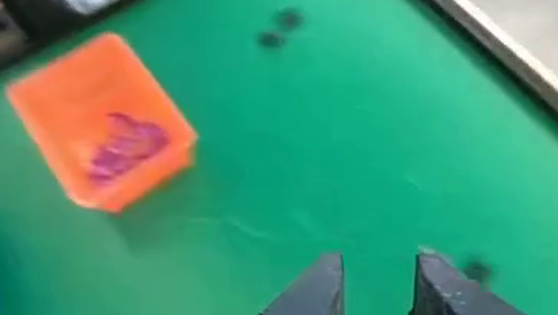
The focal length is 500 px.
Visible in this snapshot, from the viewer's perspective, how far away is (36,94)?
517 mm

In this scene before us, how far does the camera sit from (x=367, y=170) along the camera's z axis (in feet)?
1.609

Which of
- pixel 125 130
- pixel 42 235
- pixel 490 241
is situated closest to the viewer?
pixel 490 241

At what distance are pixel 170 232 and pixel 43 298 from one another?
121mm

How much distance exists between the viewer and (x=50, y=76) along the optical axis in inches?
20.24

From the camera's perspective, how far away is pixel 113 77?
21.70 inches

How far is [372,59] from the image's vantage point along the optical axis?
55.4 cm

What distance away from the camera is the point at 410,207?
0.468m

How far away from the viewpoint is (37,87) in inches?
20.24

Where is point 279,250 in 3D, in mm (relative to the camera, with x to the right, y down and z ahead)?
(2, 86, 461)

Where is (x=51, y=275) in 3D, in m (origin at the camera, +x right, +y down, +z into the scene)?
(-0.203, 0.107, 0.472)

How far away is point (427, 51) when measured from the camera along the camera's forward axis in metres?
0.552

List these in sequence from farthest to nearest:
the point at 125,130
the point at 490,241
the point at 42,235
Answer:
the point at 125,130, the point at 42,235, the point at 490,241

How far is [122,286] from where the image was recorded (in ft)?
1.510

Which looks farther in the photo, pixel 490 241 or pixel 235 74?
pixel 235 74

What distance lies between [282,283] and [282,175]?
4.24 inches

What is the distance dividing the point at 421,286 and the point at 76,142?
19.55 inches

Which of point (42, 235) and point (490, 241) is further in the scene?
point (42, 235)

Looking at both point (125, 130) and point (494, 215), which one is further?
point (125, 130)

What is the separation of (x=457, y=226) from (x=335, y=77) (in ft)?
0.672

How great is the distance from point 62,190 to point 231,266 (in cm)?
18.6

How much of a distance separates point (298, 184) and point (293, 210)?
2.8cm

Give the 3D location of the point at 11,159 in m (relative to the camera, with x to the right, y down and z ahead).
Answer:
(-0.263, 0.004, 0.536)
